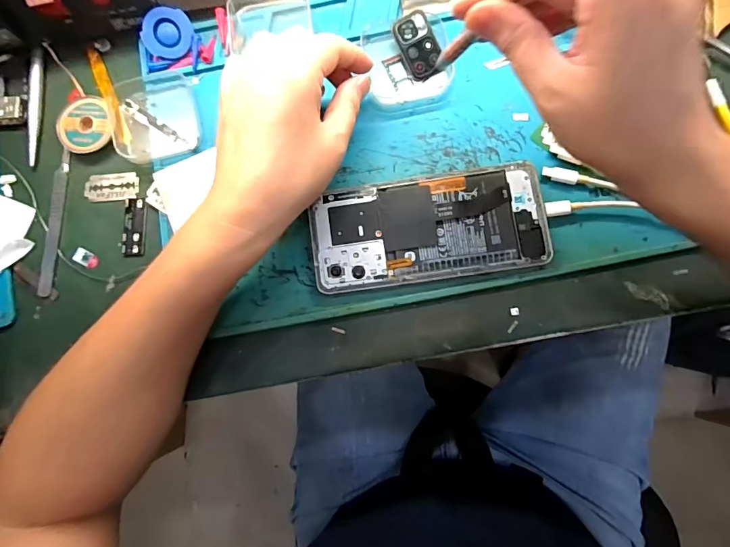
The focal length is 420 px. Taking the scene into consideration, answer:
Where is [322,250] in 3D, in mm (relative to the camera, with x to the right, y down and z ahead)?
(-30, -16, 295)

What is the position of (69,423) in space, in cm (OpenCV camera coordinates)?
(-16.4, 8.3, 23.3)

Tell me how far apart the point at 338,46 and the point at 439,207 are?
120 millimetres

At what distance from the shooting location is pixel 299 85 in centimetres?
22.9

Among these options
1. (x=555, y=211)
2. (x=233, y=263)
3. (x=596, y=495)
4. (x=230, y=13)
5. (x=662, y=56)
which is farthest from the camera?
(x=596, y=495)

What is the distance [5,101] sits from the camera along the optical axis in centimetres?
33.3

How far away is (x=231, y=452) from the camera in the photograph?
102.5 centimetres

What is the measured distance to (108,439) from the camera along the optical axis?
9.62 inches

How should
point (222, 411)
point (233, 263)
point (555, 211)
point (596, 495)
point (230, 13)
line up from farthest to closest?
point (222, 411) → point (596, 495) → point (230, 13) → point (555, 211) → point (233, 263)

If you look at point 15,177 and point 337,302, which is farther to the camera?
point 15,177

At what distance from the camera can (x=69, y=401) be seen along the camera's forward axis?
0.234 m

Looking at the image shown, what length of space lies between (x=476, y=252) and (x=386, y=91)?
141 millimetres

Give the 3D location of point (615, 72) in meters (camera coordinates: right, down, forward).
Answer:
(0.105, -0.085, 0.176)

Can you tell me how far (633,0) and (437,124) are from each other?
158 mm

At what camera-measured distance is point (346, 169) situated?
31.1 cm

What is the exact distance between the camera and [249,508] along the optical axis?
1029 mm

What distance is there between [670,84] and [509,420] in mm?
454

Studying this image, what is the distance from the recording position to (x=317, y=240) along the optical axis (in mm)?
297

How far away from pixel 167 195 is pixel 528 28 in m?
0.261

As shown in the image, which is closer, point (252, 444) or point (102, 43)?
point (102, 43)

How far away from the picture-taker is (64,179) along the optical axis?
32.6 centimetres

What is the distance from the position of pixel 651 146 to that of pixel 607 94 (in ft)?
0.103
